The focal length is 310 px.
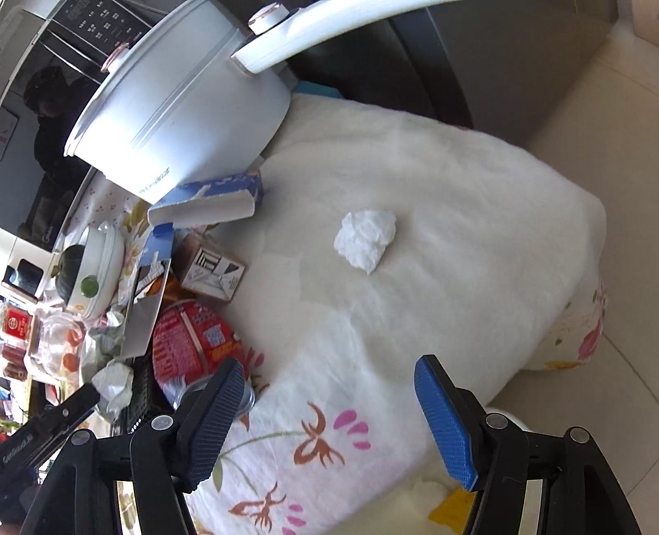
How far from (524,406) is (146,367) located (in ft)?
1.450

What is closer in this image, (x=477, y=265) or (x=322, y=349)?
(x=477, y=265)

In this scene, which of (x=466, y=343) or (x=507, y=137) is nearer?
(x=466, y=343)

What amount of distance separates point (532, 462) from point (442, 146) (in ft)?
0.620

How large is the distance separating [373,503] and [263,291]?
16.1 centimetres

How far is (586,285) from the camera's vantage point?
0.137 m

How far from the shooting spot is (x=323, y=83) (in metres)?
0.574

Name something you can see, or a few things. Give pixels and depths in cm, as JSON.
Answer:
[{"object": "tablecloth", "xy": [453, 206], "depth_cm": 16.3}, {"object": "white tissue wad", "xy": [367, 239], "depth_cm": 17.3}]

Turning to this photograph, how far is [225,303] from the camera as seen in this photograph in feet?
0.794

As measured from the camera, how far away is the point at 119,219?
0.498m

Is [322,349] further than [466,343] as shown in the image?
Yes

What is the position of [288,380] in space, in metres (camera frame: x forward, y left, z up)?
(0.180, 0.027, -0.062)

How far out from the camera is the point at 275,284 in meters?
0.218

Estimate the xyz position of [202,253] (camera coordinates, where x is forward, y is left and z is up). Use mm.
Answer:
(207, 94, 18)

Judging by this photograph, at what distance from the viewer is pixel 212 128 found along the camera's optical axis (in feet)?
0.779

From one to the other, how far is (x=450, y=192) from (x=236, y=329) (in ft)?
0.582

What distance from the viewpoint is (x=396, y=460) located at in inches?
5.09

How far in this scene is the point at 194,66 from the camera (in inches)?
7.69
